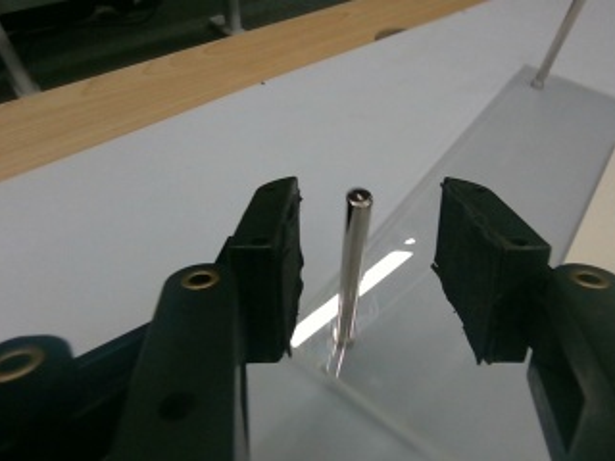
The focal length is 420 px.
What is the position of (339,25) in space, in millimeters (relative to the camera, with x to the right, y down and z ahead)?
(27, -174, 353)

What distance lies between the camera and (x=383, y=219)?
183 millimetres

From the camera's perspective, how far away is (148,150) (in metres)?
0.211

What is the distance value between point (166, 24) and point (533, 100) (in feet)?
5.857

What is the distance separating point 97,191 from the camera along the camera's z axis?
0.630ft

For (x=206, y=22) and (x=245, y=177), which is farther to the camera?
(x=206, y=22)

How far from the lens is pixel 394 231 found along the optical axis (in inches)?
7.04

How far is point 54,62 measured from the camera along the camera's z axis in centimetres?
149.2

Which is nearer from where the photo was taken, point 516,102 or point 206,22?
point 516,102

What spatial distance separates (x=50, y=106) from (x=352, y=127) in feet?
0.601

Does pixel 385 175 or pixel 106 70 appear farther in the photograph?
pixel 106 70

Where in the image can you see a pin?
(352, 264)

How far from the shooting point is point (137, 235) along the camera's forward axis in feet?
0.578

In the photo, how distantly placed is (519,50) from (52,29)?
1.832 meters

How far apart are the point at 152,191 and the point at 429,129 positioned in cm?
14.7

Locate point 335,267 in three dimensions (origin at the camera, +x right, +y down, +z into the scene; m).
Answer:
(0.011, 0.015, 0.166)

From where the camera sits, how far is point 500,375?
13.5 centimetres

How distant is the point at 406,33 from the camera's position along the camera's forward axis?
1.006 feet
